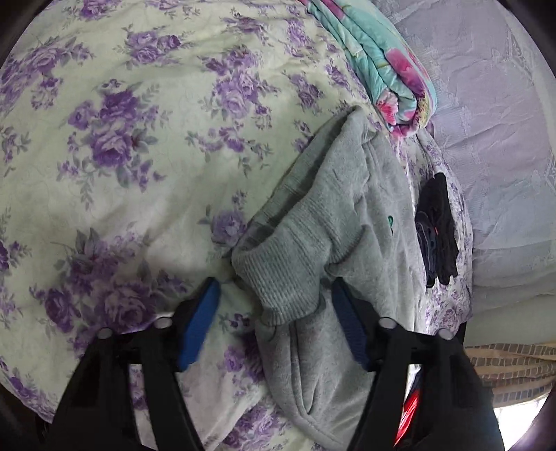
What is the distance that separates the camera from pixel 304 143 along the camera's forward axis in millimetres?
171

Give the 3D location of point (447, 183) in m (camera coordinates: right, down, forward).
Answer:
(0.580, -0.150, 0.534)

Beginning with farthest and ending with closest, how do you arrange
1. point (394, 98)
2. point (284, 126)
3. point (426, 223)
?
point (426, 223), point (394, 98), point (284, 126)

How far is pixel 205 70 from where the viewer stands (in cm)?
10.9

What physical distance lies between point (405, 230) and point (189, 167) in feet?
0.987

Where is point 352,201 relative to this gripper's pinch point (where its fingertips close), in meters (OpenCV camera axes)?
(0.054, -0.054, 0.011)

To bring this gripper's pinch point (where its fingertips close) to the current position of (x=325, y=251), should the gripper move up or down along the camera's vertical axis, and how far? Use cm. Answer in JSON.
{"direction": "up", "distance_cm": 2.2}

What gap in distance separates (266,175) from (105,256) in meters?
0.109

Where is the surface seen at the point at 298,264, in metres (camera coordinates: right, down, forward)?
(0.012, 0.018, 0.105)

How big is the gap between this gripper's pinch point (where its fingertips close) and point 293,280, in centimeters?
3.1

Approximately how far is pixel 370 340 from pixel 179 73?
0.171 metres

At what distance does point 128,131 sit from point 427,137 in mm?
787

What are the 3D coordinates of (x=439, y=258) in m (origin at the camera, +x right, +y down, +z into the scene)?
(0.437, 0.082, 0.442)

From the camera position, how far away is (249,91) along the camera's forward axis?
0.452 feet

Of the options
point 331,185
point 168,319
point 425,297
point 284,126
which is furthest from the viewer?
point 425,297

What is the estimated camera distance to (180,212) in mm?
100

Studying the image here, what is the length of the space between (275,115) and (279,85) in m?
0.038

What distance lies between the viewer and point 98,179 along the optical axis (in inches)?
2.73

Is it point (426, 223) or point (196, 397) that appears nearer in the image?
point (196, 397)

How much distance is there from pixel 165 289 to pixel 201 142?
8.2cm

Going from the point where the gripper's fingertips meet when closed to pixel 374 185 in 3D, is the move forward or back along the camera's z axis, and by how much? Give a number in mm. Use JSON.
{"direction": "forward", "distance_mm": 47}

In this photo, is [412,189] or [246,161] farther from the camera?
[412,189]

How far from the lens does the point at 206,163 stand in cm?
11.2

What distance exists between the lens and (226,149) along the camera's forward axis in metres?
0.121

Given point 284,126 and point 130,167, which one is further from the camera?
point 284,126

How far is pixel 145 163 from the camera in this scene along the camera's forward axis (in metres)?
0.087

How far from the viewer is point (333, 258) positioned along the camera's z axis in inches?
4.62
